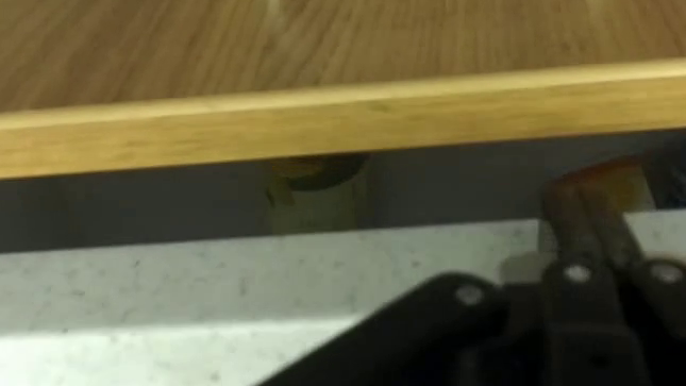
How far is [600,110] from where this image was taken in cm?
17.3

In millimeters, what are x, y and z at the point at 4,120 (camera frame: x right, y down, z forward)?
(-78, -17, 190)

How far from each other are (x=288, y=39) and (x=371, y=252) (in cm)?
5.8

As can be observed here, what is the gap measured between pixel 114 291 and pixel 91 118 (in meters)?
0.04

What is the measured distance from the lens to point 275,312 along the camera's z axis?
182 millimetres

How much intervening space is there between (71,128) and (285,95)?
5.0 centimetres

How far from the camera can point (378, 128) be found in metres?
0.18

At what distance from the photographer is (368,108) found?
0.584 ft

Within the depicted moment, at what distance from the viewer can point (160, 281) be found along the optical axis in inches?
7.70

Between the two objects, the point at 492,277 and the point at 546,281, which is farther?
the point at 492,277

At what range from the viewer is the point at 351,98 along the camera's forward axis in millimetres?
177

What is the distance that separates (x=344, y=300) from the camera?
18.1 cm

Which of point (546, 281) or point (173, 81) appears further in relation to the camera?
point (173, 81)

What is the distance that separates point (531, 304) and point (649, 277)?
0.02m

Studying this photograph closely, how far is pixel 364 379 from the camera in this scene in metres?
0.10

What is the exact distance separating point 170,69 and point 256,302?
6.1cm

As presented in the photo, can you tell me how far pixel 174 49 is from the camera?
0.668ft

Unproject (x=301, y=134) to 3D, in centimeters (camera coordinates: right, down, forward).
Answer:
(-0.9, -1.4, 18.4)

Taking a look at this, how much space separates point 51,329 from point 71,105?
0.169 feet

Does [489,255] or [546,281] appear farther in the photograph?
[489,255]

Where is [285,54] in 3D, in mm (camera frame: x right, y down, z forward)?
(-14, -34, 194)
